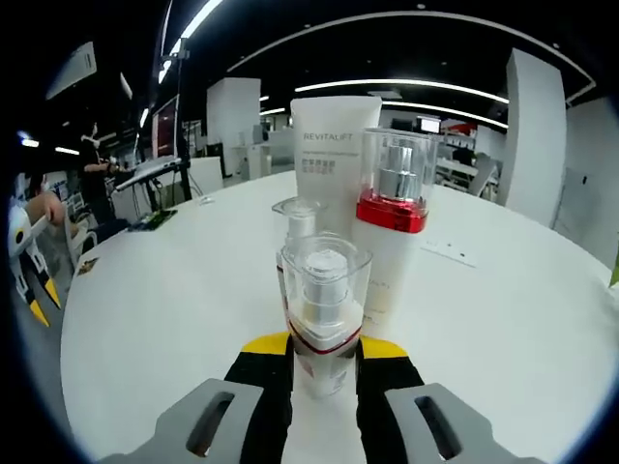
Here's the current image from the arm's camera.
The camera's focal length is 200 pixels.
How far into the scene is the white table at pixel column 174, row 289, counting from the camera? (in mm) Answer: I'd estimate 218 millimetres.
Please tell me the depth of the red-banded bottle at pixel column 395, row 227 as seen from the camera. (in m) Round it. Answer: Approximately 0.09 metres.
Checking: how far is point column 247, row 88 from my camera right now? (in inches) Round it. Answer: The depth is 139 inches.
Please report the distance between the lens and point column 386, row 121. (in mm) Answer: It's roughly 4805 millimetres from the lens.
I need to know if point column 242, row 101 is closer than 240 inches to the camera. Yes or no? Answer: Yes
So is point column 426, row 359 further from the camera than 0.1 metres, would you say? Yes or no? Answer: Yes
